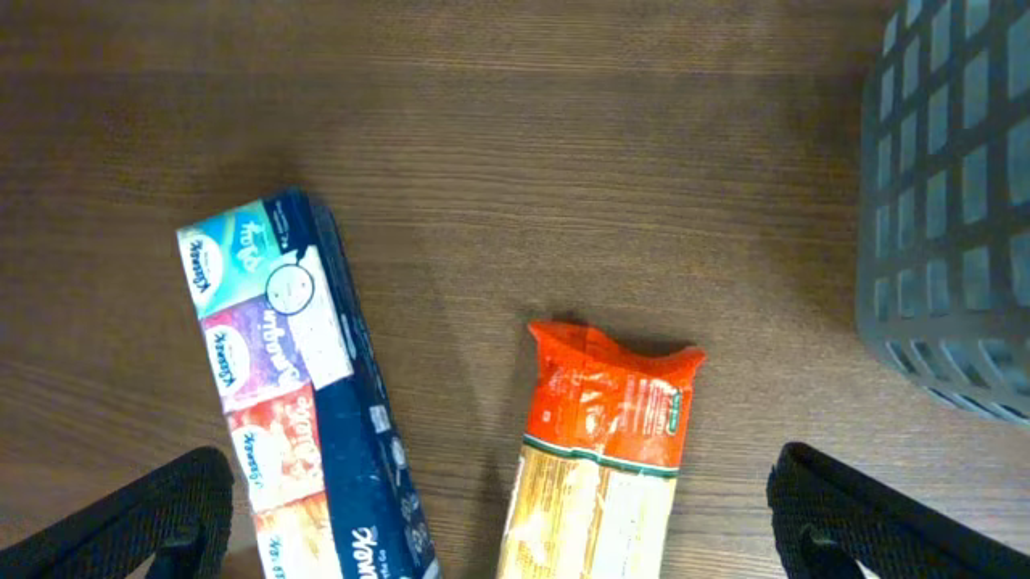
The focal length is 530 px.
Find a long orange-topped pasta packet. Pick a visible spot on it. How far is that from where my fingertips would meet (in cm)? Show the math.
Where the fingertips would meet: at (510, 475), depth ~ 9.5 cm
Long orange-topped pasta packet: at (609, 410), depth ~ 26.9 cm
Forward = object depth - fingertip depth = 26.9 - 9.5 = 17.4 cm
Right of the fingertips ~ 4.9 cm
Down from the fingertips ~ 2.8 cm
Distance = sqrt(forward**2 + right**2 + down**2) = sqrt(17.4**2 + 4.9**2 + 2.8**2) = 18.3 cm
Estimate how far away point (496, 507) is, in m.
0.303
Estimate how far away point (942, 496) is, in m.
0.276
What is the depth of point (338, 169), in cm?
34.6
